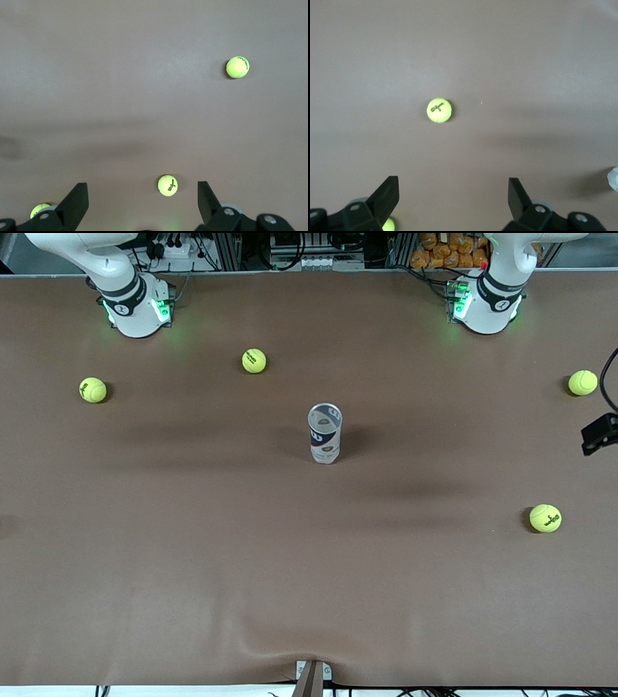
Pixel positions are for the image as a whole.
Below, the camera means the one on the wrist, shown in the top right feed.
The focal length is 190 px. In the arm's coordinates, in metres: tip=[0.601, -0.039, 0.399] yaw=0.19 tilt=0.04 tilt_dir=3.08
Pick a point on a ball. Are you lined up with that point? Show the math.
Ball: pixel (438, 109)
Where the gripper would land: (468, 127)
Gap right in the image ≈ -0.075 m
Gap up in the image ≈ 0.058 m
Image right, in the arm's axes = (cos(yaw), sin(yaw)) = (cos(0.19), sin(0.19)) = (0.982, 0.189)
Image up, in the arm's axes = (-sin(yaw), cos(yaw)) = (-0.189, 0.982)
Move = gap right × image right + gap up × image up = -0.075 × (0.982, 0.189) + 0.058 × (-0.189, 0.982) = (-0.085, 0.043) m
Target = tip + move = (0.601, -0.039) + (-0.085, 0.043) = (0.516, 0.004) m
Length of the move = √((-0.085)² + 0.043²) = 0.095 m
Lined up (within 0.02 m)? 0.095 ≥ 0.02, so no
